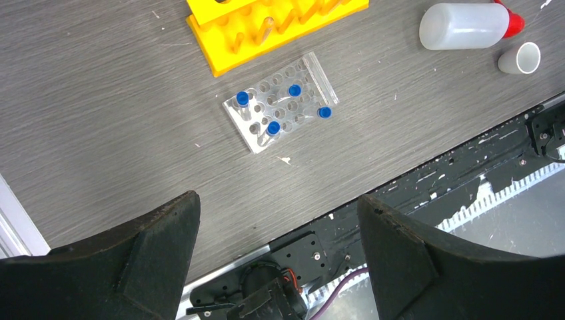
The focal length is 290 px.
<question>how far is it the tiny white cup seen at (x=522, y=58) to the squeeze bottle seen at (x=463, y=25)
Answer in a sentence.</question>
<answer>The squeeze bottle lies at a distance from the tiny white cup of about 14.0cm.</answer>
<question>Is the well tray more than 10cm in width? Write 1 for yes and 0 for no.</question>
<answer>0</answer>
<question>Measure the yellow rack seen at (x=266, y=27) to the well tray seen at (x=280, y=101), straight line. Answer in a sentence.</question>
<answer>The Euclidean distance from the yellow rack to the well tray measures 10.0cm.</answer>
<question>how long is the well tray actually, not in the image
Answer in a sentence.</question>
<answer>The length of the well tray is about 13.4cm.</answer>
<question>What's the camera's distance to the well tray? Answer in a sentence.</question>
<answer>From the viewpoint of this photo, the well tray is 37.7cm away.</answer>
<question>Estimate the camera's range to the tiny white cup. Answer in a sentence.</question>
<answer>The picture puts the tiny white cup at a depth of 43.2cm.</answer>
